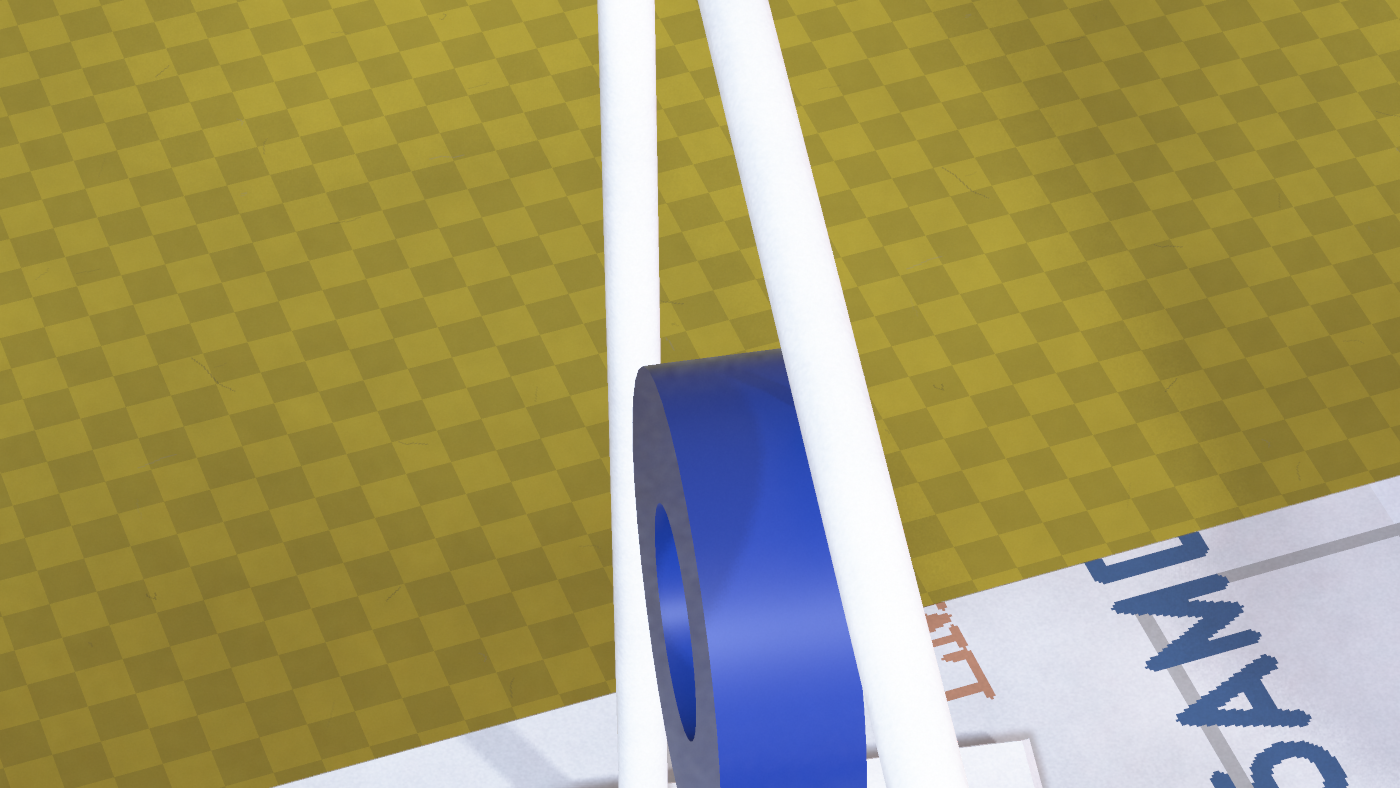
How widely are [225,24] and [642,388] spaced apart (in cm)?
166.0

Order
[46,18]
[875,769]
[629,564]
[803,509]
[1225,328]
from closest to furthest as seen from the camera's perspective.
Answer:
[803,509], [629,564], [875,769], [1225,328], [46,18]

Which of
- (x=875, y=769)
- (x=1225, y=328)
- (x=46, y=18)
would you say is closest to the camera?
(x=875, y=769)

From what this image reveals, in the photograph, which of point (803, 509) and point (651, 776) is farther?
point (651, 776)

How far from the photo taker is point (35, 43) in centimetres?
228.9

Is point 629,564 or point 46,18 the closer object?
point 629,564

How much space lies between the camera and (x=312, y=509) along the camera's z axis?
2076 mm

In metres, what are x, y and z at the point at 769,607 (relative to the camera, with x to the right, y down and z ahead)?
(0.009, 0.027, 0.625)

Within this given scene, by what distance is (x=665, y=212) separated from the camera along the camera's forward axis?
86.80 inches

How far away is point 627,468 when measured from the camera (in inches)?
35.14

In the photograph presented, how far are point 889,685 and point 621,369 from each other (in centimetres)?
29.9

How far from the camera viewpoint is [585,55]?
228.1 centimetres

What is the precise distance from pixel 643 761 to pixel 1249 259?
4.148 feet

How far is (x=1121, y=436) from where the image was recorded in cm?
210.4

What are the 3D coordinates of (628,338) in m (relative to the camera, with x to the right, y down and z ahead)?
(-0.013, -0.010, 0.869)

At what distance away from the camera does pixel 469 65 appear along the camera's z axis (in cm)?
227.6

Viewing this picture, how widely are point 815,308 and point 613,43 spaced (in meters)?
0.204

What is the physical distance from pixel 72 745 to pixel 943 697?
143.3 cm

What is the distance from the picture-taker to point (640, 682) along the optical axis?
93.3cm

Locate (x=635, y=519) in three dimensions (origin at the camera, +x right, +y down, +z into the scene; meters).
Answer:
(-0.012, 0.023, 0.902)

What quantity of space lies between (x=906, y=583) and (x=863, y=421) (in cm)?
2.8

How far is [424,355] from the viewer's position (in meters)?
2.141
